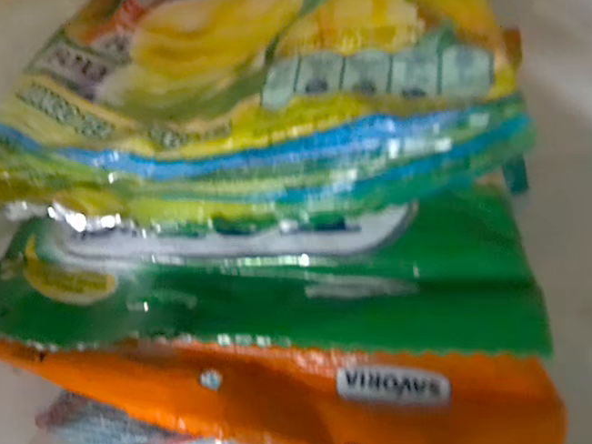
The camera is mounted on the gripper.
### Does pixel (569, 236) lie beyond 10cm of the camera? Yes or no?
Yes

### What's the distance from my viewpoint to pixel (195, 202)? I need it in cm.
Looks like 14.4cm.

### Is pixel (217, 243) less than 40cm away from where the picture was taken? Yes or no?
Yes

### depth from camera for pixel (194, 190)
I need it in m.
Maybe 0.143m.

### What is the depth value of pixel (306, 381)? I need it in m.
0.155m or so.

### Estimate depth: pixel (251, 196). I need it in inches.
Somewhere near 5.5in.

